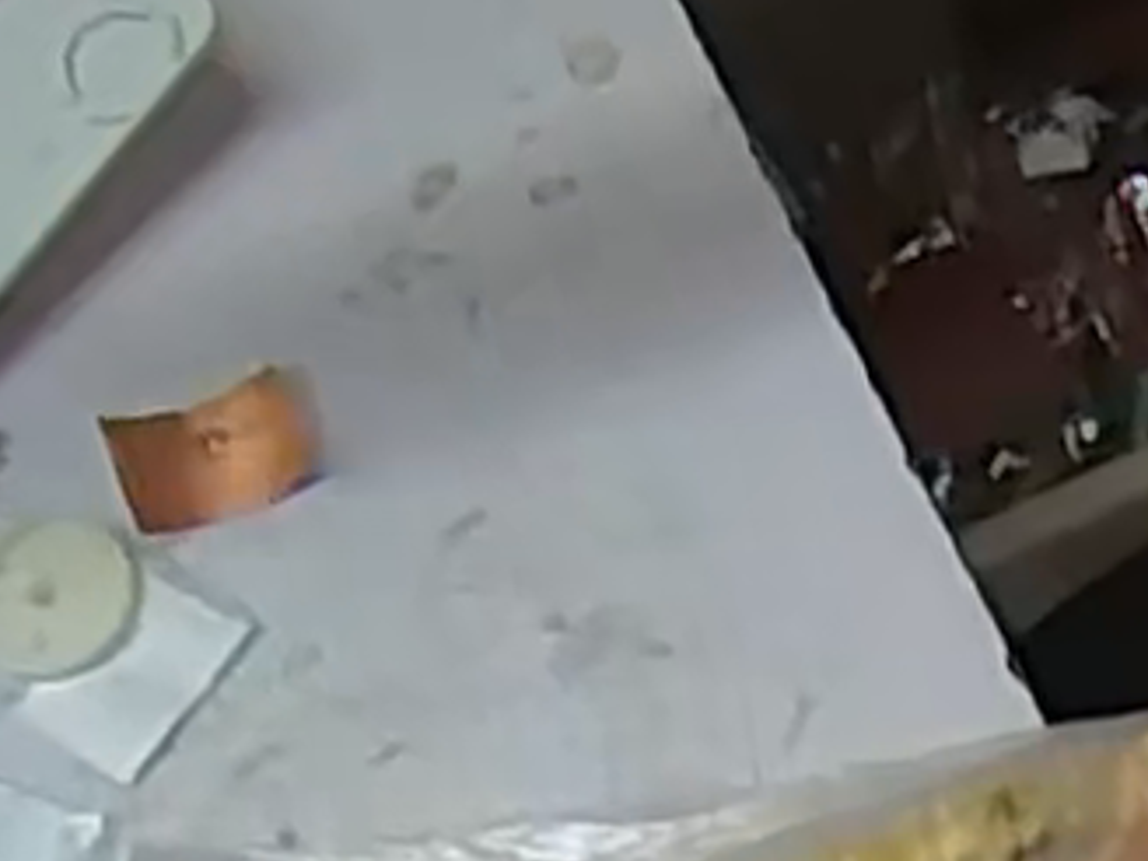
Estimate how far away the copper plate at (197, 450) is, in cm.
35.3
